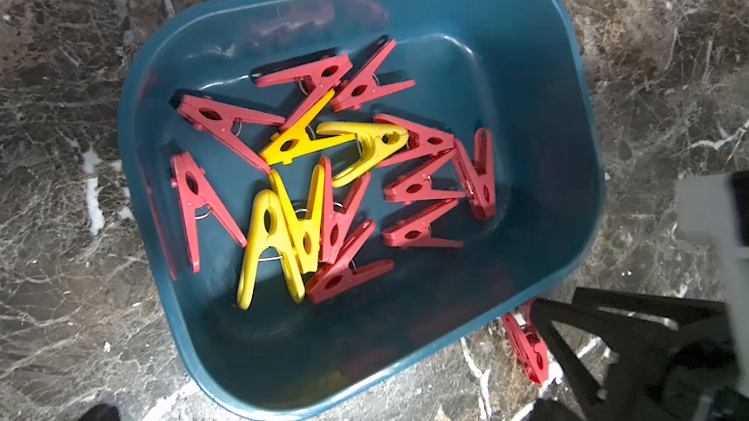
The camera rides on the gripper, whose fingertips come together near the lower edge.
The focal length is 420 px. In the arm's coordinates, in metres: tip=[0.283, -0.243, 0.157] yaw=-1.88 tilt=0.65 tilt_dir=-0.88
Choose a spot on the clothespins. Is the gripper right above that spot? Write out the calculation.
Clothespins: at (313, 182)
Where the gripper would land: (222, 303)
Offset right in the image ~ 0.049 m
Offset up in the image ~ 0.060 m
Image right, in the arm's axes = (cos(yaw), sin(yaw)) = (cos(-1.88), sin(-1.88)) = (-0.304, -0.953)
Image up, in the arm's axes = (-sin(yaw), cos(yaw)) = (0.953, -0.304)
Move = offset right * image right + offset up * image up = 0.049 * (-0.304, -0.953) + 0.060 * (0.953, -0.304) = (0.042, -0.065) m
Target = tip + move = (0.283, -0.243) + (0.042, -0.065) = (0.325, -0.308) m
Distance to move = sqrt(0.042**2 + (-0.065)**2) = 0.077 m
Lined up (within 0.02 m)? 0.077 >= 0.02, so no
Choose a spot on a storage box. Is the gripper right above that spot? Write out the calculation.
Storage box: at (495, 9)
Where the gripper would land: (222, 303)
Offset right in the image ~ 0.158 m
Offset up in the image ~ 0.161 m
Image right, in the arm's axes = (cos(yaw), sin(yaw)) = (cos(-1.88), sin(-1.88)) = (-0.304, -0.953)
Image up, in the arm's axes = (-sin(yaw), cos(yaw)) = (0.953, -0.304)
Move = offset right * image right + offset up * image up = 0.158 * (-0.304, -0.953) + 0.161 * (0.953, -0.304) = (0.105, -0.200) m
Target = tip + move = (0.283, -0.243) + (0.105, -0.200) = (0.388, -0.443) m
Distance to move = sqrt(0.105**2 + (-0.200)**2) = 0.226 m
Lined up (within 0.02 m)? 0.226 >= 0.02, so no
